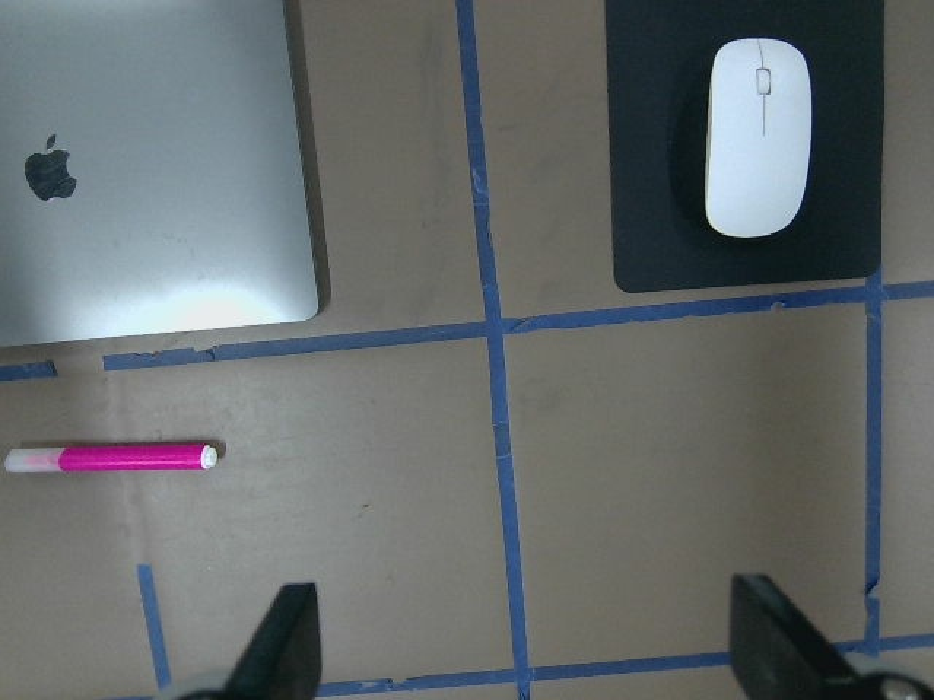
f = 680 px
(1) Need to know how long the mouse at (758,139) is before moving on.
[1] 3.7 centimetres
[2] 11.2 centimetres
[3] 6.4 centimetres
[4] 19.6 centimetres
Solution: [2] 11.2 centimetres
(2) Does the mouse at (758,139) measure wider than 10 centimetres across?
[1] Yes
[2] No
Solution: [2] No
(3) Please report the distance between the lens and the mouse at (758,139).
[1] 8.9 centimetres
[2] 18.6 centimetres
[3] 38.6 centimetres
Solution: [3] 38.6 centimetres
